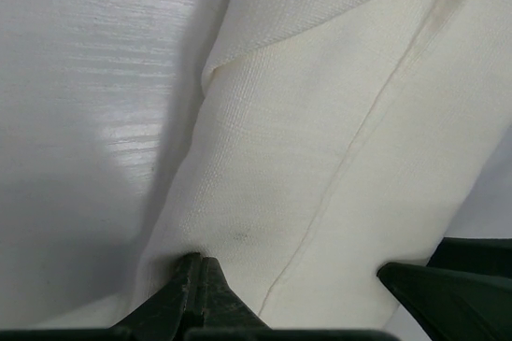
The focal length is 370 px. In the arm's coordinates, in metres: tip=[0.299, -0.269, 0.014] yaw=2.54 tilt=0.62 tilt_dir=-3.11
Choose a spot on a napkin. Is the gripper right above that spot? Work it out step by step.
Napkin: at (316, 180)
Going straight down, the gripper lands at: (198, 259)
Error right in the image ≈ 0.056 m
Error up in the image ≈ 0.024 m
Image right, in the arm's axes = (cos(yaw), sin(yaw)) = (cos(2.54), sin(2.54)) = (-0.824, 0.566)
Image up, in the arm's axes = (-sin(yaw), cos(yaw)) = (-0.566, -0.824)
Move = error right × image right + error up × image up = 0.056 × (-0.824, 0.566) + 0.024 × (-0.566, -0.824) = (-0.060, 0.012) m
Target = tip + move = (0.299, -0.269) + (-0.060, 0.012) = (0.239, -0.257) m
Length of the move = √((-0.060)² + 0.012²) = 0.061 m
Lined up (within 0.02 m)? 0.061 ≥ 0.02, so no
